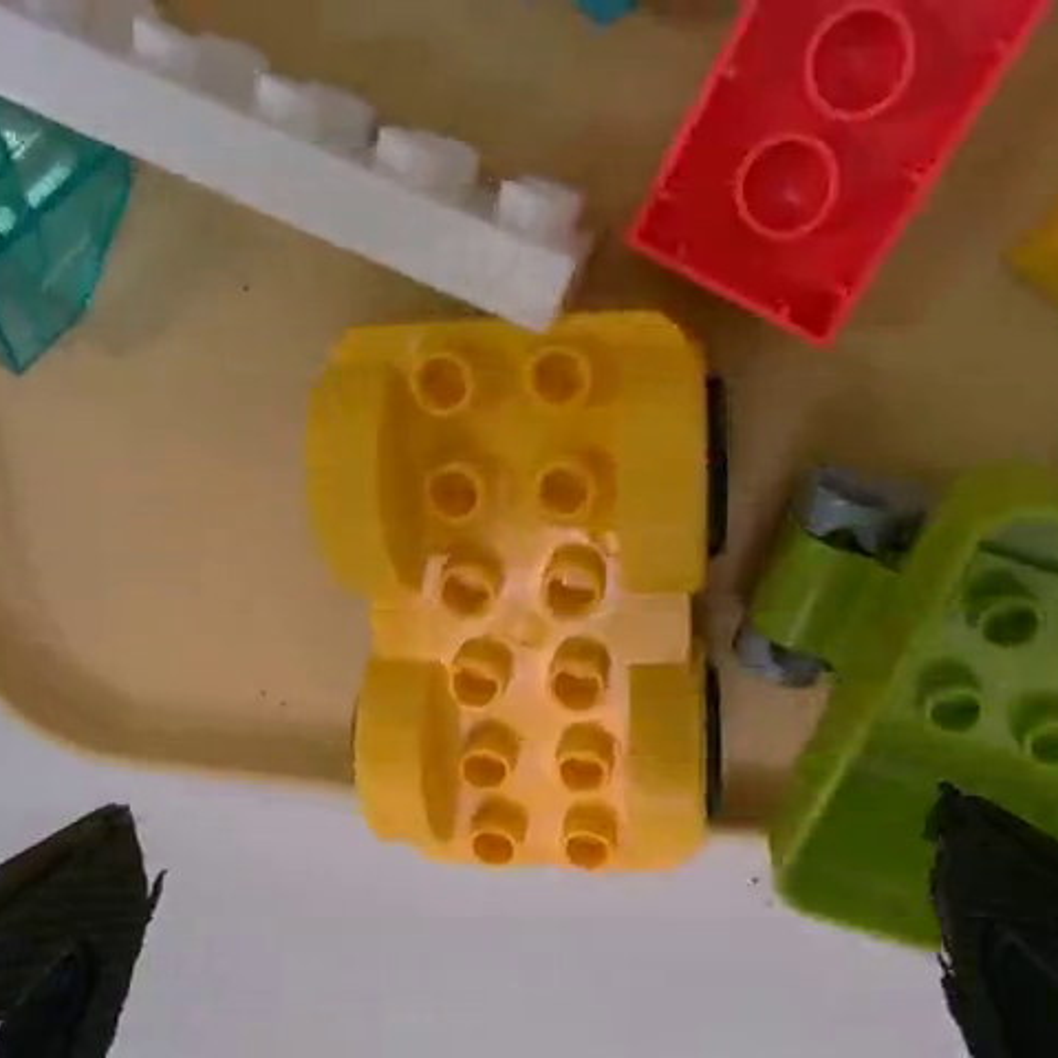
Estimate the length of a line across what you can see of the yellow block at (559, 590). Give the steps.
Physical size ~ 5.0 cm
Edge pixels: (360, 590), (693, 590)
Size in the image = 693 - 360 = 333 px
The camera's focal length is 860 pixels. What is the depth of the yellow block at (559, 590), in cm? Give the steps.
Depth = focal length * physical size / size in the image = 860 * 5.0 / 333 = 12.9 cm
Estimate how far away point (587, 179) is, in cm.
12.8
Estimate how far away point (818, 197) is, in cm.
11.4
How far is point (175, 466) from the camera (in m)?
0.158
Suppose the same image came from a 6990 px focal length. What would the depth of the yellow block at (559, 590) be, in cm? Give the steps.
Depth = focal length * physical size / size in the image = 6990 * 5.0 / 333 = 105.0 cm
